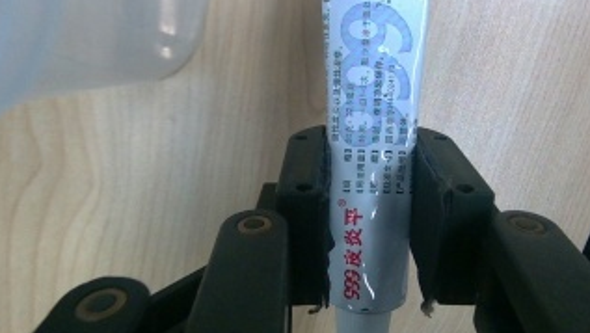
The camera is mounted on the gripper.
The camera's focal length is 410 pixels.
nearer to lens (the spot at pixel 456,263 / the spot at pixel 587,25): the spot at pixel 456,263
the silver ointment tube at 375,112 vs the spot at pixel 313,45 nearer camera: the silver ointment tube at 375,112
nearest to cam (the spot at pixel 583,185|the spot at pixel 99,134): the spot at pixel 583,185
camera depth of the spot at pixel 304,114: 16.9 cm
